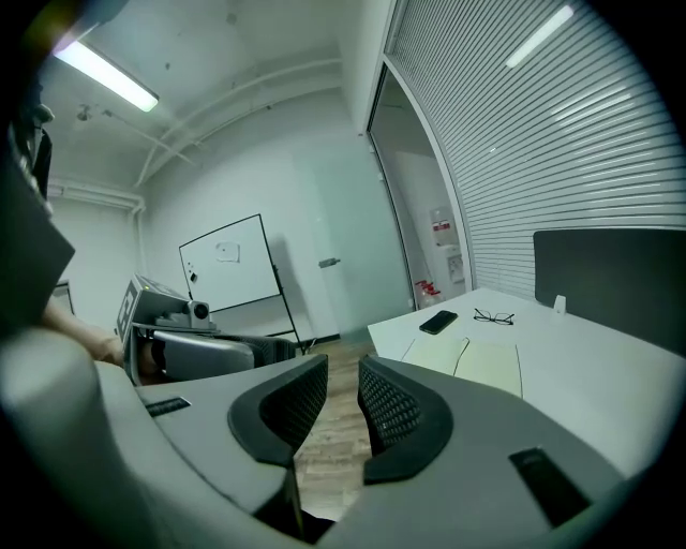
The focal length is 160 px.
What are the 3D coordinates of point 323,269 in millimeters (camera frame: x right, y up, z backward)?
(-205, 29, -1644)

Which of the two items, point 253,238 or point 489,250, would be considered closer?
point 489,250

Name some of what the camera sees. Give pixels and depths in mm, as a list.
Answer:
- wheeled stand (225, 263): 1525 mm

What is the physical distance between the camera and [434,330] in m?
0.463

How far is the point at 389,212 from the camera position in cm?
158.8

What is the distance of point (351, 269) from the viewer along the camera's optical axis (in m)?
1.647

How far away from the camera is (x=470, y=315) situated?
0.475m

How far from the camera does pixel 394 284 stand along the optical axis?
1.675 metres

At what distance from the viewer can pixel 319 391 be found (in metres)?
0.087

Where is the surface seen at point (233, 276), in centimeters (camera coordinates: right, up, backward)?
(-118.3, -3.9, -155.0)

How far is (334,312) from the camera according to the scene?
1703 millimetres

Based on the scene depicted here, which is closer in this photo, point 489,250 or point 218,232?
point 489,250

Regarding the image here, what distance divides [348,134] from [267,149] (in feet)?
3.439

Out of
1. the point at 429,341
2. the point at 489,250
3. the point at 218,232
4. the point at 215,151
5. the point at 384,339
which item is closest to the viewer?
the point at 429,341

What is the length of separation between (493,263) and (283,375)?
2.853ft

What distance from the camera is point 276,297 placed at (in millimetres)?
1830

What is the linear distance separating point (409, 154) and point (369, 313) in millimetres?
2059

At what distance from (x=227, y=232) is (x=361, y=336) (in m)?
1.853
